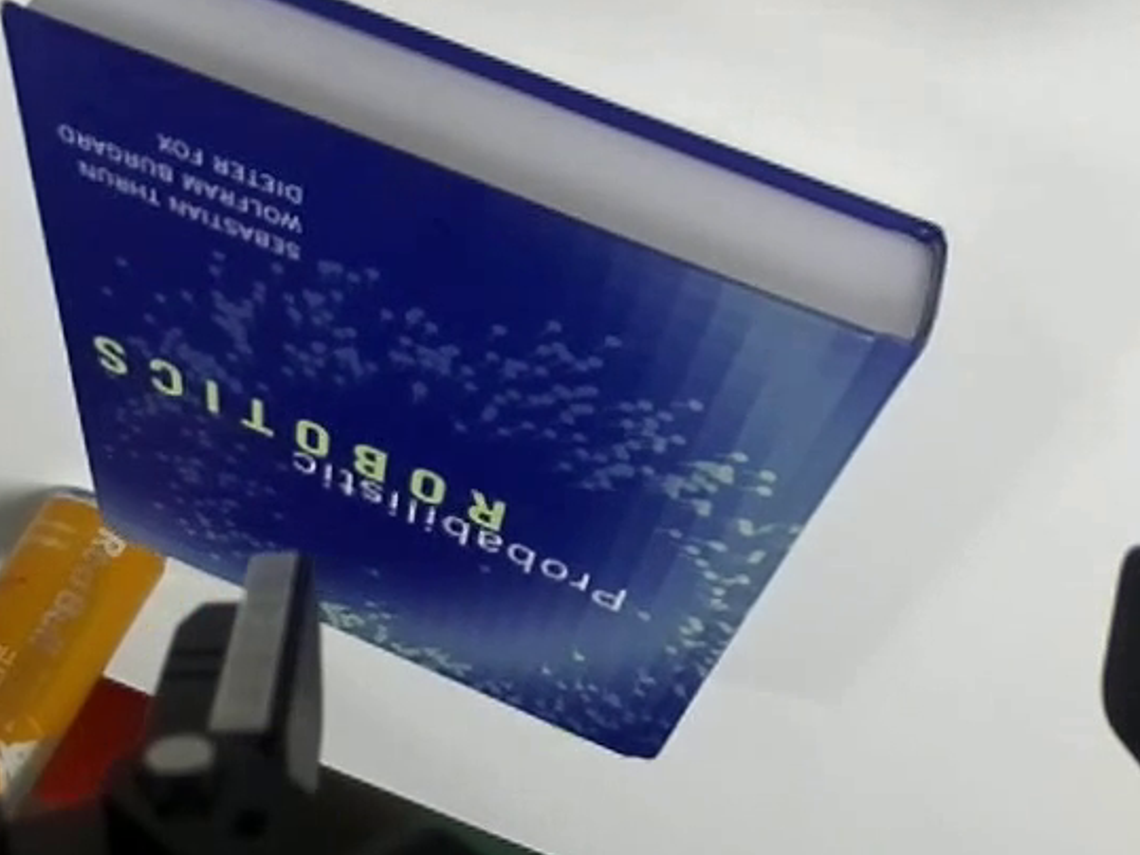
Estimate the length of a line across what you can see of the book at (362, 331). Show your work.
Physical size ≈ 20.1 cm
Opposite edges: (39, 209), (816, 503)
Apparent size = √((816 − 39)² + (503 − 209)²) = 831 px
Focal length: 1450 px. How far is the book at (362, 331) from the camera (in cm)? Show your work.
Depth = focal length × physical size ÷ apparent size = 1450 × 20.1 ÷ 831 = 35.1 cm
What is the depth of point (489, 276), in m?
0.313
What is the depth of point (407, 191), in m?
0.304
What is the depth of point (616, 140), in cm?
30.6
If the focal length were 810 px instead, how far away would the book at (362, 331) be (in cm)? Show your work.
Depth = focal length × physical size ÷ apparent size = 810 × 20.1 ÷ 831 = 19.6 cm
